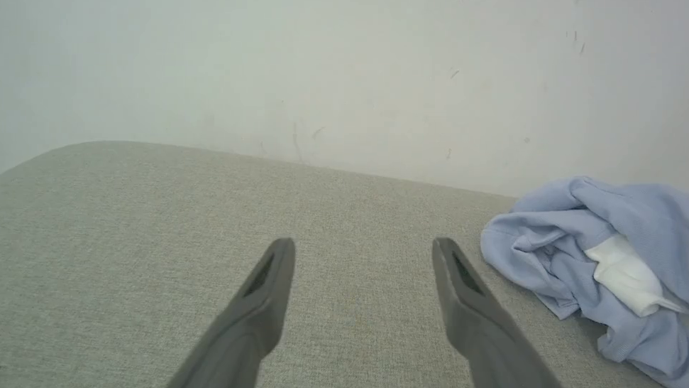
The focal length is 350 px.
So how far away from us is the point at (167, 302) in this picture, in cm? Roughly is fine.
23 centimeters
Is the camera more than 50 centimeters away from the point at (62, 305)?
No
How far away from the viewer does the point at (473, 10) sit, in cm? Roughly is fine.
48 centimeters
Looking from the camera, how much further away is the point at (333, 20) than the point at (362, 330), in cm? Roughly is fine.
28 centimeters
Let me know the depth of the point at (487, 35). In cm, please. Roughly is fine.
49 centimeters
